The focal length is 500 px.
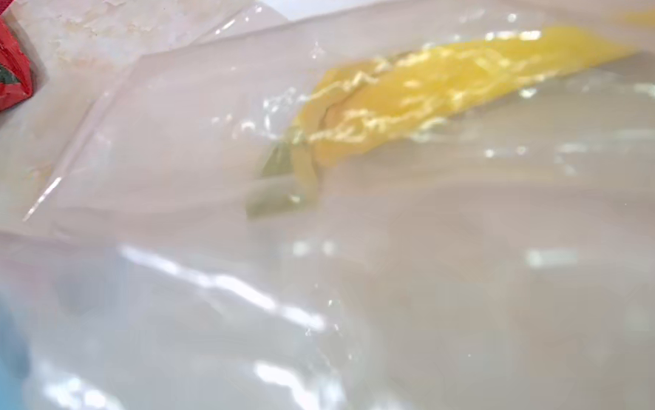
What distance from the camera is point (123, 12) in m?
0.399

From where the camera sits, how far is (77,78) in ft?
1.258

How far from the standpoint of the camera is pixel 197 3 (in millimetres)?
369

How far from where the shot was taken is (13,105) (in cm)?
39.9

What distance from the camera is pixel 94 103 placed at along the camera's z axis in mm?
357

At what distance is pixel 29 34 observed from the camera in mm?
440

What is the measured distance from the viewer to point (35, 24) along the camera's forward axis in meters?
0.445

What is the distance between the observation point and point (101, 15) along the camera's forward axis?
1.343 feet
